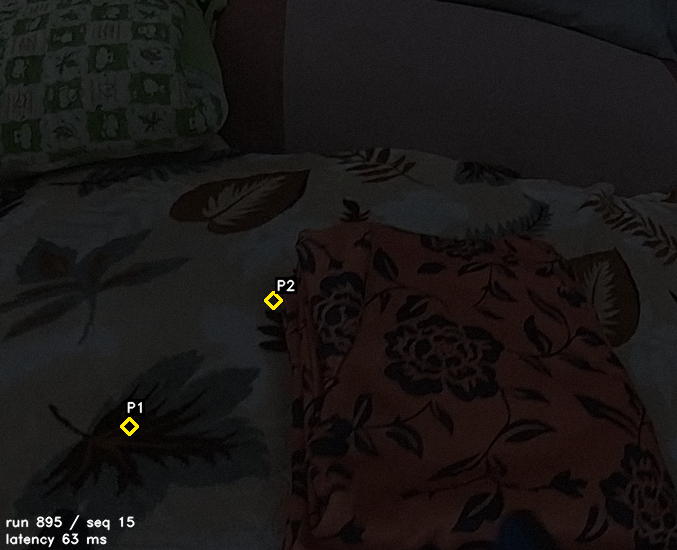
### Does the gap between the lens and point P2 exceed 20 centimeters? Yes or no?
Yes

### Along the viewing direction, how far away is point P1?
29.4 centimeters

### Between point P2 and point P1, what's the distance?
15.3 centimeters

